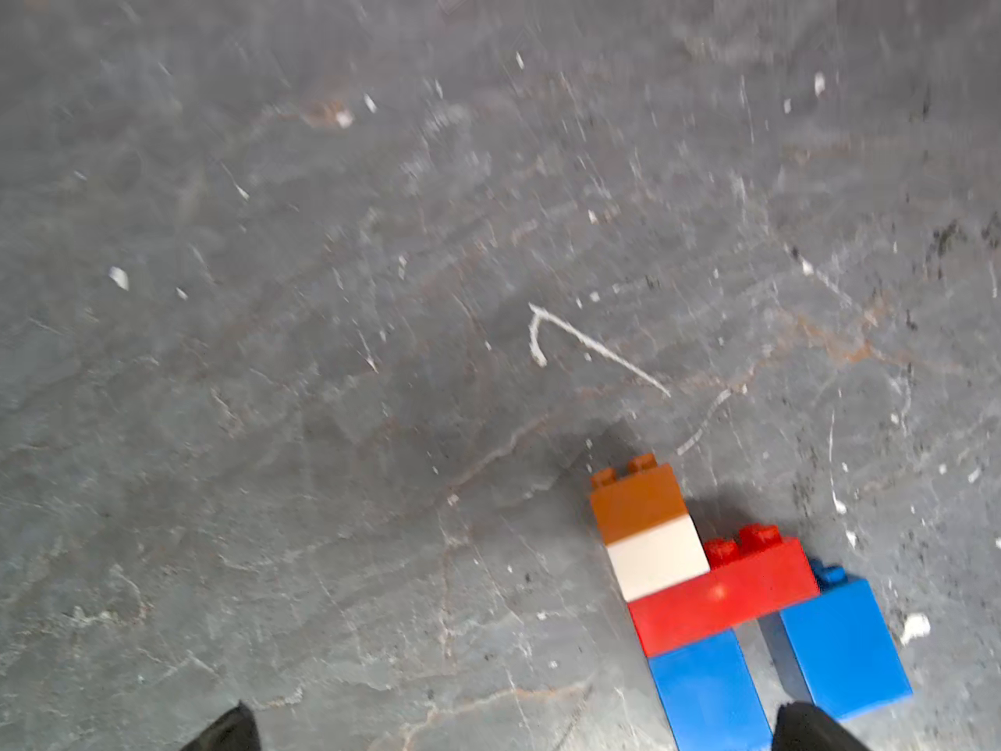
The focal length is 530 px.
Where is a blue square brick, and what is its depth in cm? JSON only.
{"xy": [708, 694], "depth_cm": 17.8}
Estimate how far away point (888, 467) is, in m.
0.208
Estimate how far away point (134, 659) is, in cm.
23.2
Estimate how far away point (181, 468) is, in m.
0.238
